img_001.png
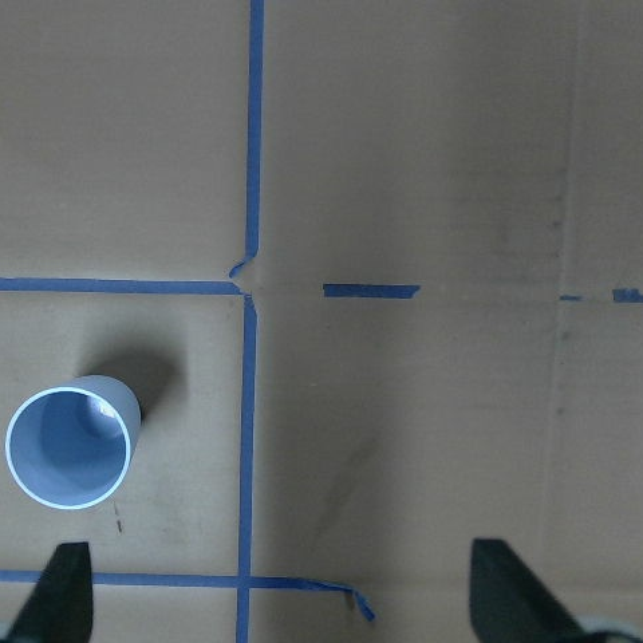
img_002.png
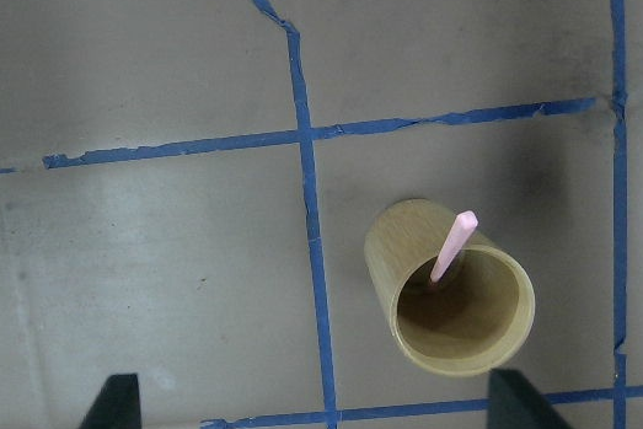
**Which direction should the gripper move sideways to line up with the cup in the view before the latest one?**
Left

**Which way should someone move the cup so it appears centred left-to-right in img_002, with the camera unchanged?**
Left

